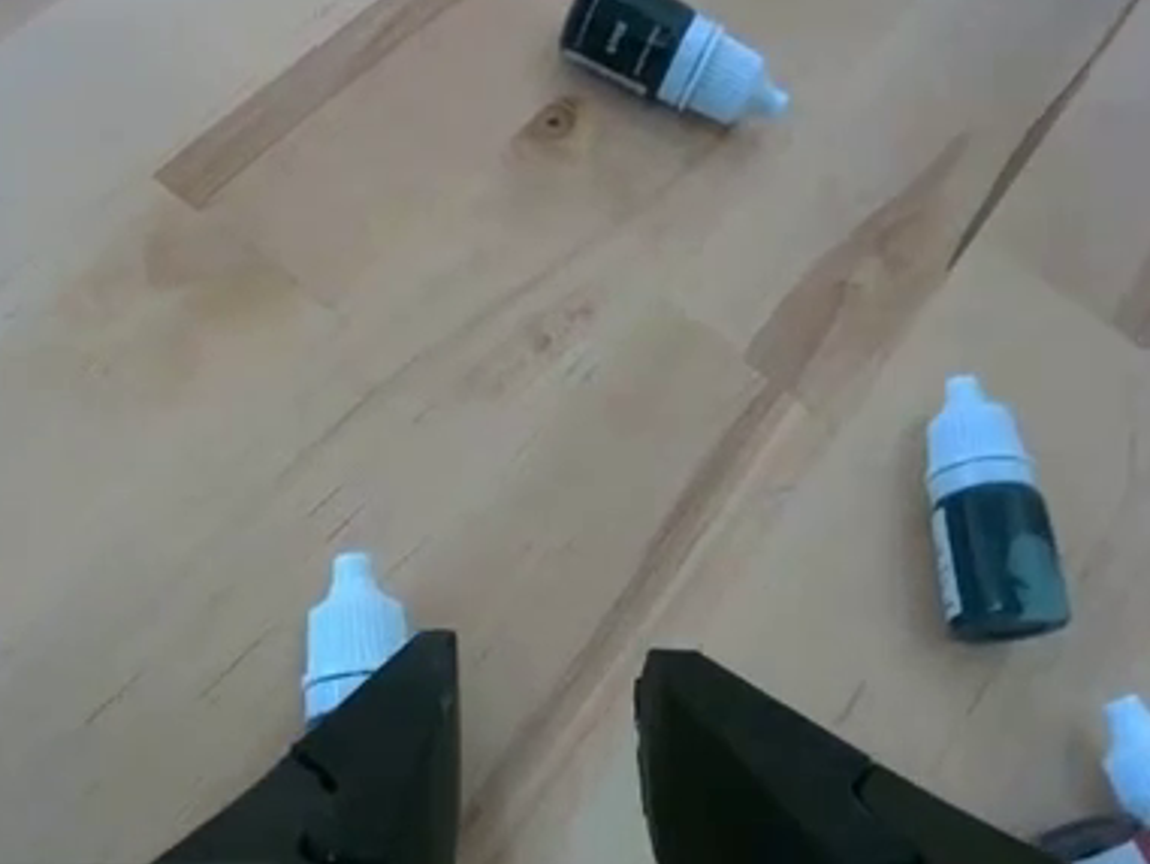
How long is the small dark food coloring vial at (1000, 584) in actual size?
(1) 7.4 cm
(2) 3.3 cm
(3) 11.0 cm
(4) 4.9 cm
(4)
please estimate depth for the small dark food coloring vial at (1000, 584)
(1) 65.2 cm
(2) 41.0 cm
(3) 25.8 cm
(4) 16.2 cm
(4)
